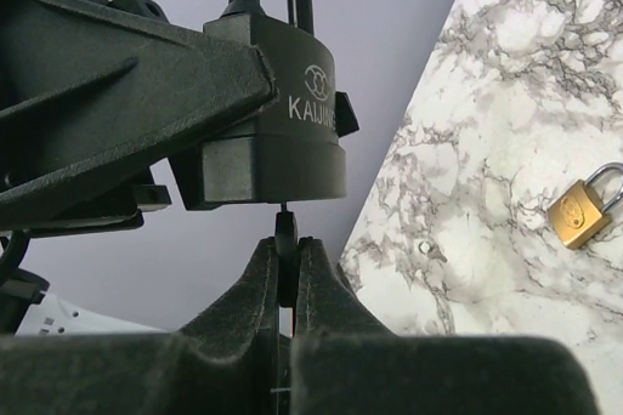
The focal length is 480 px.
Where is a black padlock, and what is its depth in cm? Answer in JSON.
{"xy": [284, 157], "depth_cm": 11.9}
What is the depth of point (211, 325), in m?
0.08
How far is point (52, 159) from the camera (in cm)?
12.6
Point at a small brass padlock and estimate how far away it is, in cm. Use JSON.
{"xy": [578, 215], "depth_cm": 29.7}
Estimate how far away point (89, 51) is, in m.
0.12
